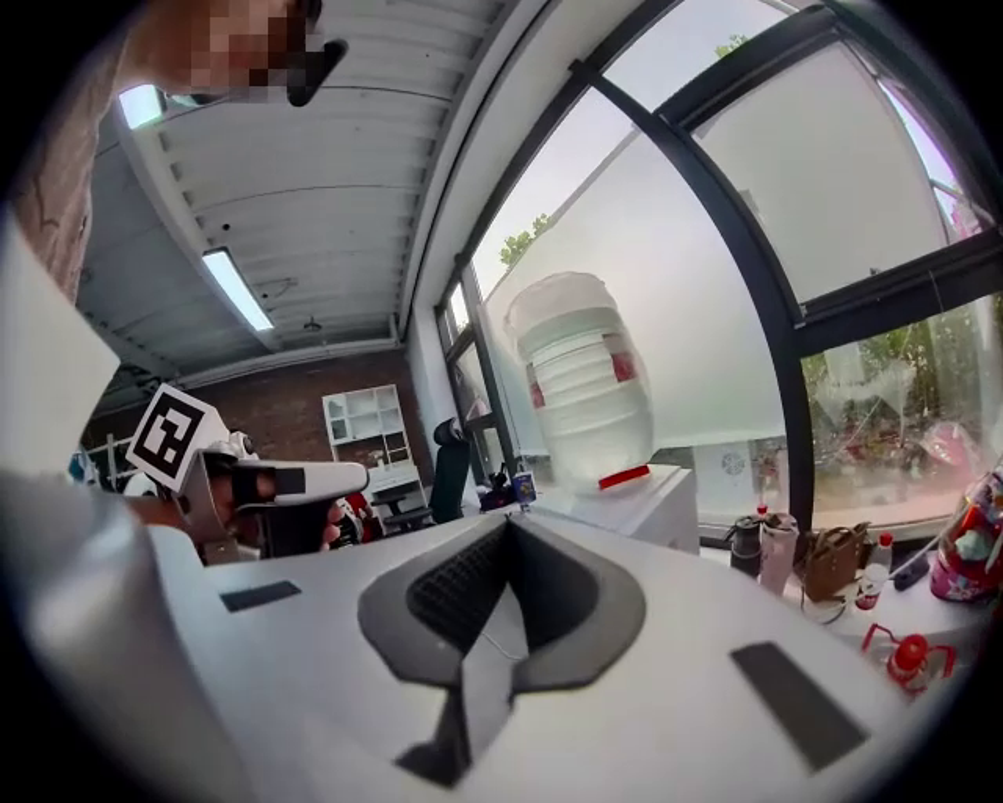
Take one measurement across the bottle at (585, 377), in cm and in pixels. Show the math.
Physical size ≈ 23.7 cm
Opposite edges: (530, 396), (638, 360)
Size in the image = √((638 - 530)² + (396 - 360)²) = 114 px
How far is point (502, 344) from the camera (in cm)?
174.8
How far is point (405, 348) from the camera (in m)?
3.425
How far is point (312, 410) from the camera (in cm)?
271.0
